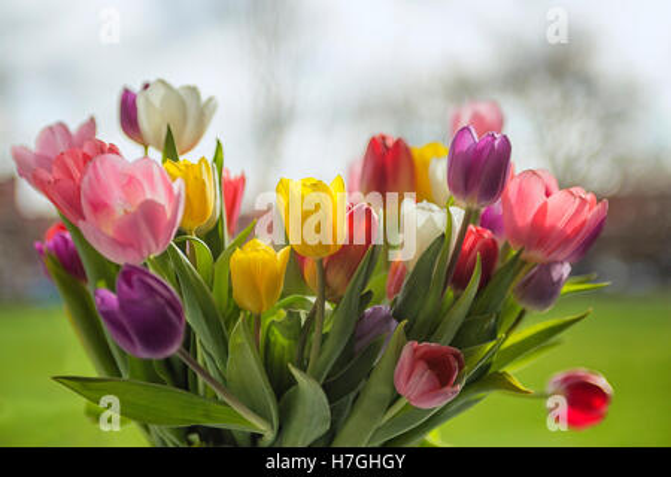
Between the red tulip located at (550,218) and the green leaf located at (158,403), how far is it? 27.3cm
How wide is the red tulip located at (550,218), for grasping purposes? 6.6cm
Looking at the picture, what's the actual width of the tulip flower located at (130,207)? 6.3cm
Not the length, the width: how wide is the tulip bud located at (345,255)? 3.9cm
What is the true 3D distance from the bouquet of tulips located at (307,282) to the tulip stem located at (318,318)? 4.3cm
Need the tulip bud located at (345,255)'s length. 6.2cm
